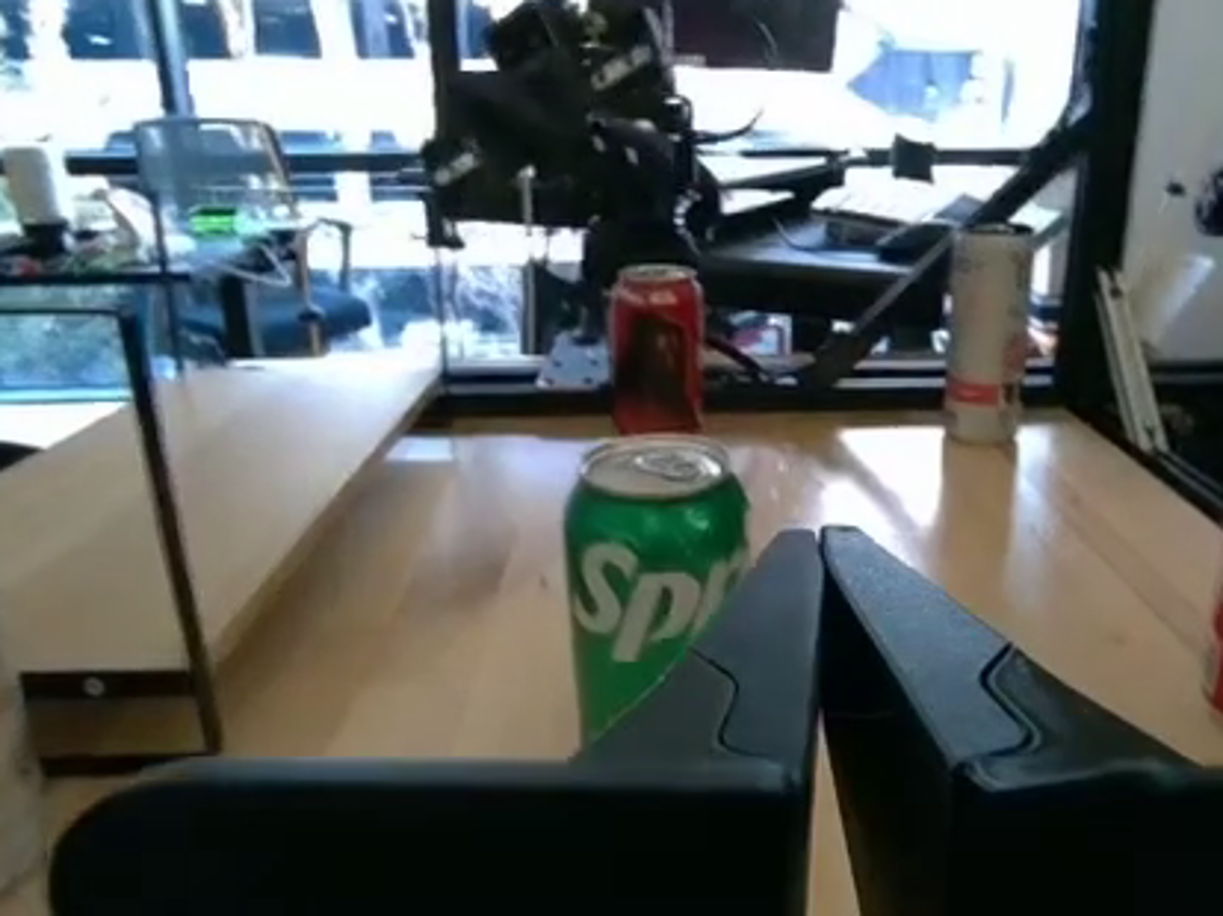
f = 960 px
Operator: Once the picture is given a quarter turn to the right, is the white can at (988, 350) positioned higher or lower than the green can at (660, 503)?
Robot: Lower.
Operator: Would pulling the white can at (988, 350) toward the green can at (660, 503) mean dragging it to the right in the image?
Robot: No.
